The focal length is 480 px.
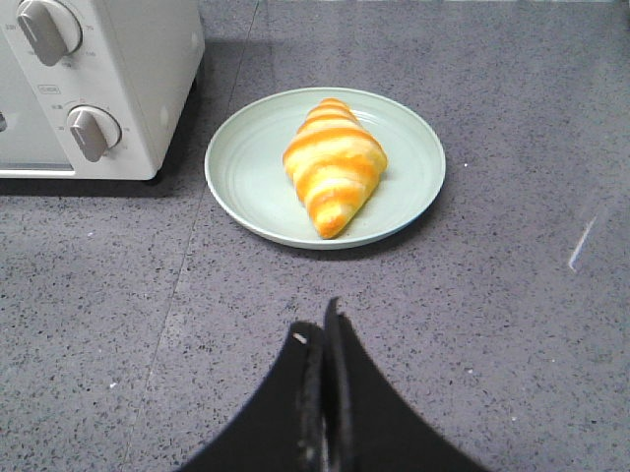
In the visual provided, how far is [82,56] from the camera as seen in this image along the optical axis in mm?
301

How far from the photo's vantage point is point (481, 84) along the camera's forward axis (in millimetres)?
513

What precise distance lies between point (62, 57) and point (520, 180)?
1.166ft

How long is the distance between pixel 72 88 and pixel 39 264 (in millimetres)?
134

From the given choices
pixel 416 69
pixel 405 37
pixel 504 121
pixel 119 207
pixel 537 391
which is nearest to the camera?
pixel 537 391

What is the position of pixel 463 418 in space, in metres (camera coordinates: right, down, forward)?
(0.087, 0.112, 0.281)

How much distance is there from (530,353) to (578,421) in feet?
0.147

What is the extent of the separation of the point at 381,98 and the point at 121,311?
28.7 centimetres

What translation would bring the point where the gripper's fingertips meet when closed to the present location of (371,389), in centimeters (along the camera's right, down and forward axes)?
(0.7, -0.4, -3.5)

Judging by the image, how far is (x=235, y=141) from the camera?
43.6 cm

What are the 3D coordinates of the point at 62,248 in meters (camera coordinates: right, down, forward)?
(-0.190, 0.018, 0.372)

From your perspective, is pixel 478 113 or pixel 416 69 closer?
pixel 478 113

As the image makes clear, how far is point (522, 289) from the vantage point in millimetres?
340

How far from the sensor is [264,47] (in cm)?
57.2

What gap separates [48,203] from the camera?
15.92 inches

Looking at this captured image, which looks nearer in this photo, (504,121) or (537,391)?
(537,391)

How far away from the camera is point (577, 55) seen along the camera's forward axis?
1.800 feet

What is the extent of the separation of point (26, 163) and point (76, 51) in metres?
0.123

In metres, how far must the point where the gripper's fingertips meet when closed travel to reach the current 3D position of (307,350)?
0.022

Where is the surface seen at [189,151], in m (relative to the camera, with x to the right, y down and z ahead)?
(-0.112, -0.067, 0.446)

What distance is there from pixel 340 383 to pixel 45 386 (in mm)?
281

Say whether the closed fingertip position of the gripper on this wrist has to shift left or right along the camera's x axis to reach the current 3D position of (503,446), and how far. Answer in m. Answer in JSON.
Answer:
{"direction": "right", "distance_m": 0.103}

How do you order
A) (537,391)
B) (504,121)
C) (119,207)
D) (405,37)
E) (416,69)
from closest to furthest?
(537,391)
(119,207)
(504,121)
(416,69)
(405,37)

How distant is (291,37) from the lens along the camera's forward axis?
0.587 meters

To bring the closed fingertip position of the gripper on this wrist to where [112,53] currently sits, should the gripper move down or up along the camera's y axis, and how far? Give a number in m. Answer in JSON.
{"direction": "up", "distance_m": 0.138}

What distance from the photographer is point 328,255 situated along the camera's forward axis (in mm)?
363
